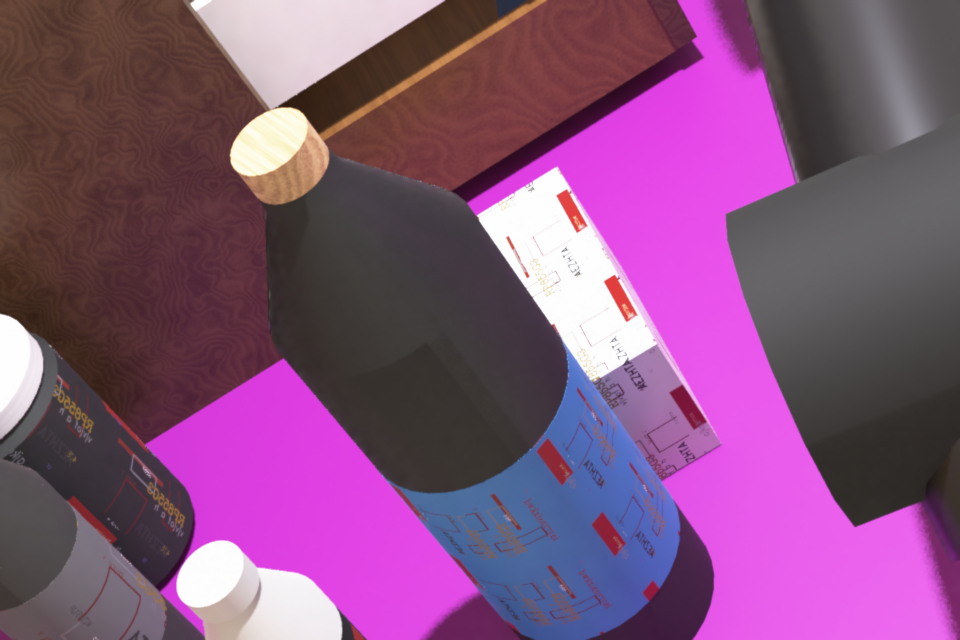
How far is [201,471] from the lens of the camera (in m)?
1.197

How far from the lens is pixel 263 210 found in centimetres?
115.6

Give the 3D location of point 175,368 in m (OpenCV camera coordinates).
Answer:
(-0.153, 0.024, 1.201)

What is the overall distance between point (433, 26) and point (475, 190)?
0.382 ft

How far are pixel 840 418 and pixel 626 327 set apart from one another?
1.076 ft

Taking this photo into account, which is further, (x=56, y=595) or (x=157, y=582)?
(x=157, y=582)

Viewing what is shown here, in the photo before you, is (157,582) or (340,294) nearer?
(340,294)

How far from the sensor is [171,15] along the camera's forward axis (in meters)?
1.070

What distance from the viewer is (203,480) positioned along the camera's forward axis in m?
1.192

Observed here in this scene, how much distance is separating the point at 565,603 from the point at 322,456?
23.9 centimetres

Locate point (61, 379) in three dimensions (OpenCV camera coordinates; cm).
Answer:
(-19.1, 2.7, 109.1)

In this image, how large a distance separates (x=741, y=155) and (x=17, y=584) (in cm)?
40.4

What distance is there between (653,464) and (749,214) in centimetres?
33.8

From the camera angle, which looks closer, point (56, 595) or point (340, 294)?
point (340, 294)

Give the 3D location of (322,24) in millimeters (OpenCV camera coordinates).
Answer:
(-74, -139, 1129)

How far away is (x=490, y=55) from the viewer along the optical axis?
1.172 m

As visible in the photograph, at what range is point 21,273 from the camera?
113.3 centimetres

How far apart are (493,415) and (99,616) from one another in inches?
10.28

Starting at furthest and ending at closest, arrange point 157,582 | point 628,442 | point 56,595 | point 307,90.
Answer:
point 307,90, point 157,582, point 56,595, point 628,442

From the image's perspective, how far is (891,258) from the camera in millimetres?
692

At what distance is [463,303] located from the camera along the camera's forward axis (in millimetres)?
848

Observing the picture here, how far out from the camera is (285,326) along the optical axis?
2.817ft

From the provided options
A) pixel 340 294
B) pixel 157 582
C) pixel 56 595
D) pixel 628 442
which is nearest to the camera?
pixel 340 294
